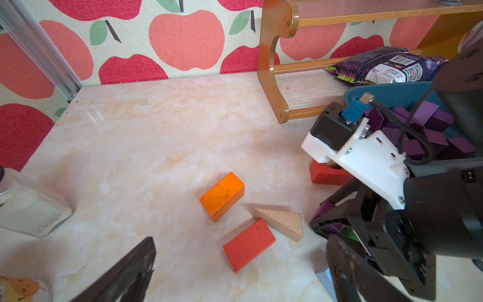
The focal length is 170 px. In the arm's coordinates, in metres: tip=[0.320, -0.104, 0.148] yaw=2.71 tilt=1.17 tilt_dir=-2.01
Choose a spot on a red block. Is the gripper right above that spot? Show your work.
Red block: at (248, 244)
Where the gripper would land: (239, 270)
Error right in the image ≈ 0.012 m
Error up in the image ≈ 0.025 m
Image right, in the arm's axes = (cos(yaw), sin(yaw)) = (cos(2.71), sin(2.71)) = (-0.908, 0.418)
Image up, in the arm's axes = (-sin(yaw), cos(yaw)) = (-0.418, -0.908)
Move = error right × image right + error up × image up = 0.012 × (-0.908, 0.418) + 0.025 × (-0.418, -0.908) = (-0.021, -0.018) m
New position = tip + move = (0.320, -0.104) + (-0.021, -0.018) = (0.299, -0.122) m
Distance to move = √((-0.021)² + (-0.018)²) = 0.028 m
Lined up (within 0.02 m)? 0.028 ≥ 0.02, so no
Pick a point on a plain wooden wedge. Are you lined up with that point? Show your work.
Plain wooden wedge: at (280, 222)
Where the gripper would land: (239, 270)
Error right in the image ≈ 0.052 m
Error up in the image ≈ 0.045 m
Image right, in the arm's axes = (cos(yaw), sin(yaw)) = (cos(2.71), sin(2.71)) = (-0.908, 0.418)
Image up, in the arm's axes = (-sin(yaw), cos(yaw)) = (-0.418, -0.908)
Move = error right × image right + error up × image up = 0.052 × (-0.908, 0.418) + 0.045 × (-0.418, -0.908) = (-0.066, -0.019) m
New position = tip + move = (0.320, -0.104) + (-0.066, -0.019) = (0.254, -0.123) m
Distance to move = √((-0.066)² + (-0.019)²) = 0.069 m
Lined up (within 0.02 m)? 0.069 ≥ 0.02, so no
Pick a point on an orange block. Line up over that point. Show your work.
Orange block: at (222, 195)
Where the gripper would land: (239, 270)
Error right in the image ≈ -0.022 m
Error up in the image ≈ 0.077 m
Image right, in the arm's axes = (cos(yaw), sin(yaw)) = (cos(2.71), sin(2.71)) = (-0.908, 0.418)
Image up, in the arm's axes = (-sin(yaw), cos(yaw)) = (-0.418, -0.908)
Move = error right × image right + error up × image up = -0.022 × (-0.908, 0.418) + 0.077 × (-0.418, -0.908) = (-0.012, -0.079) m
New position = tip + move = (0.320, -0.104) + (-0.012, -0.079) = (0.308, -0.183) m
Distance to move = √((-0.012)² + (-0.079)²) = 0.080 m
Already lined up (within 0.02 m)? 0.080 ≥ 0.02, so no
